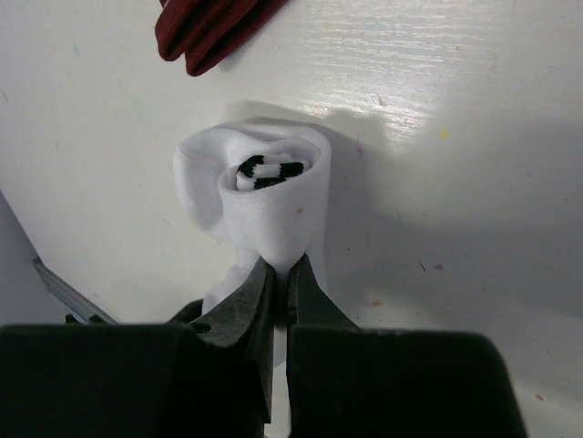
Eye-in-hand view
fingertips to the white fabric located at [276, 223] (cm): 2.6
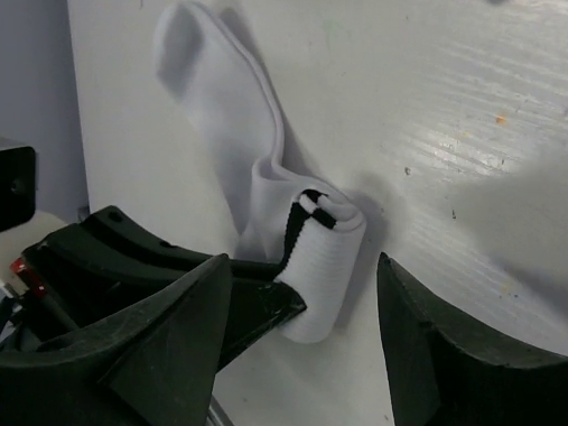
fingertips to the white fabric located at [205, 68] (cm): 17.7
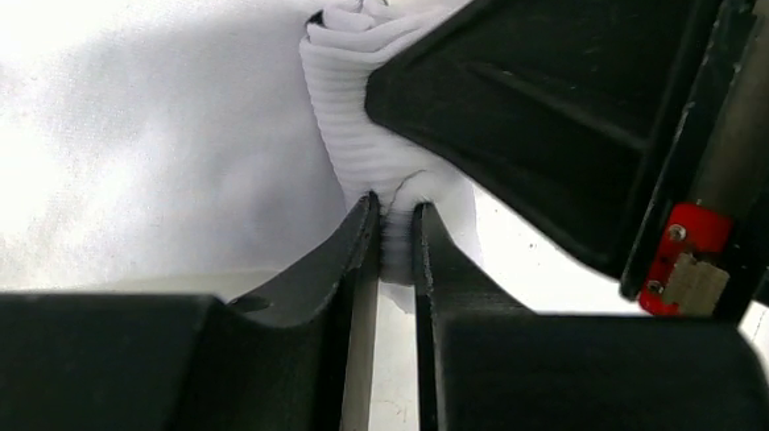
fingertips to the white fabric located at [162, 153] (cm): 6.6
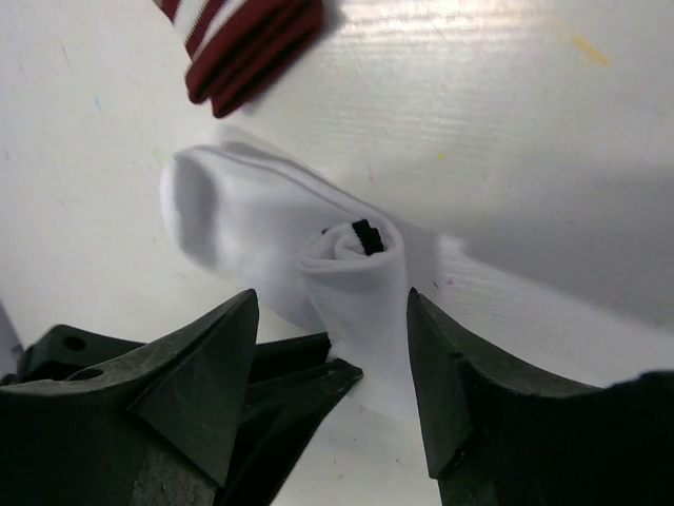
fingertips to the white sock located at [249, 215] (cm): 9.5
